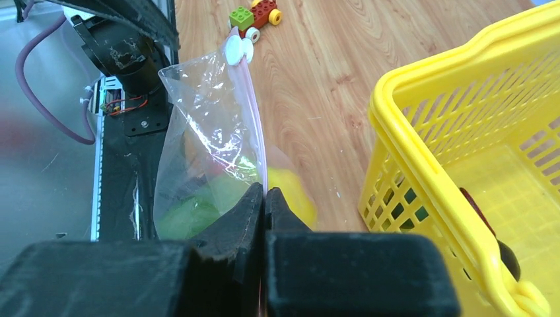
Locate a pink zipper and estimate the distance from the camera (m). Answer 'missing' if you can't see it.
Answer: 247,99, 0.152 m
